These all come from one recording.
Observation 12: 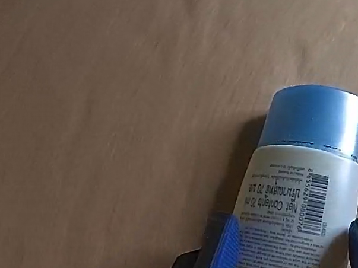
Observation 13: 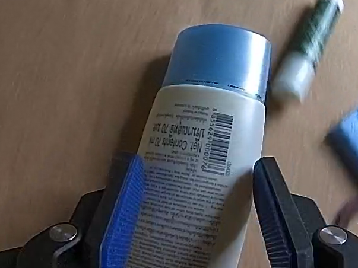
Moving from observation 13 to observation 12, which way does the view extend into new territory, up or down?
up

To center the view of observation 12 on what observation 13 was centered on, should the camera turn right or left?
right

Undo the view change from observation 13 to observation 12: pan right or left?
right

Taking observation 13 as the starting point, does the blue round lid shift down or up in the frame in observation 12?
down

